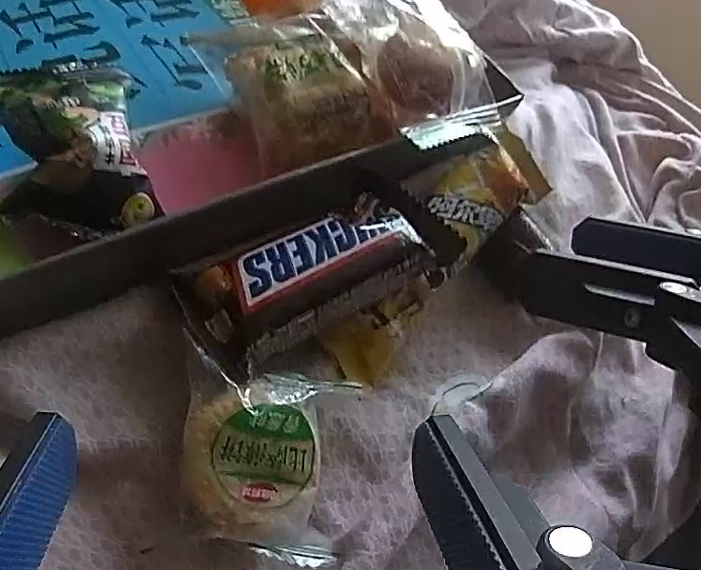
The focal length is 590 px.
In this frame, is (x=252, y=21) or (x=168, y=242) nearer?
(x=168, y=242)

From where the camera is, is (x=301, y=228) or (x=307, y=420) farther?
(x=301, y=228)

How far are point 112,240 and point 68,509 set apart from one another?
6.7 cm

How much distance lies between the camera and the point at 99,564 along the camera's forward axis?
11.7 centimetres

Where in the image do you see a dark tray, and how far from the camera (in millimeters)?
[34, 275], 120 millimeters

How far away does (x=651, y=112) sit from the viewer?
377 millimetres

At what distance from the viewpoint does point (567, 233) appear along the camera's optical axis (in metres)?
0.25

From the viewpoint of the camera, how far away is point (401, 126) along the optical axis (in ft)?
0.64

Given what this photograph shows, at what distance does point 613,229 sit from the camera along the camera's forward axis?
0.672 ft

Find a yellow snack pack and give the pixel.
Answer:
(472, 204)

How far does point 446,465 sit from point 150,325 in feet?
0.29

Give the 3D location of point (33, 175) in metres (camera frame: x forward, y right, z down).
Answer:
(0.133, -0.080, -0.028)

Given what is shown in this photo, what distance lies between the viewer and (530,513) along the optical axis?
8.9cm

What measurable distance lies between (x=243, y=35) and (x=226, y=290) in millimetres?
109

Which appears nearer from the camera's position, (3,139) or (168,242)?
(168,242)

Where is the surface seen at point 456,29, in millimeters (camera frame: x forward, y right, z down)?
(200, 42, -93)

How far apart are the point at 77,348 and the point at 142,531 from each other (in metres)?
0.05

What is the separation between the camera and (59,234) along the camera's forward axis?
140 millimetres

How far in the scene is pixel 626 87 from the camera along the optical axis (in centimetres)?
38.9

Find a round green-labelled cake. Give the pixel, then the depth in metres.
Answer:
(258, 461), 0.130 metres
